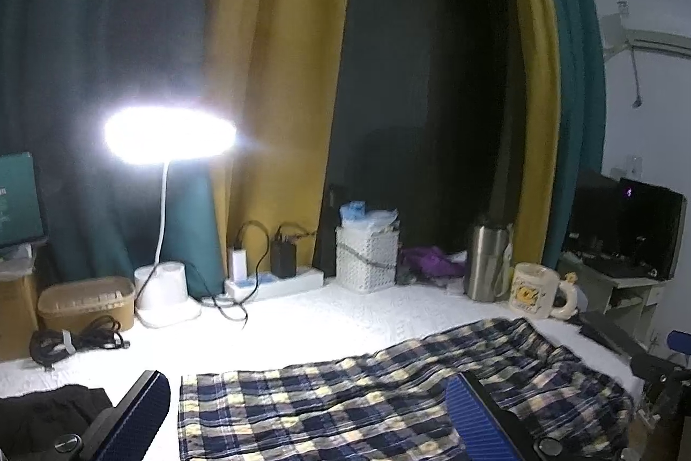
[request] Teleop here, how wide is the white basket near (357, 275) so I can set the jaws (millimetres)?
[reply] 121 mm
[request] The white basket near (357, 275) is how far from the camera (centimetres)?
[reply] 63.7 cm
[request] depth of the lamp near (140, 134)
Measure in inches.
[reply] 12.6 in
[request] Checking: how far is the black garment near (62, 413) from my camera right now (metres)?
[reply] 0.238 m
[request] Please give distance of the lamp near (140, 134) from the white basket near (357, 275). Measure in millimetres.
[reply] 458 mm
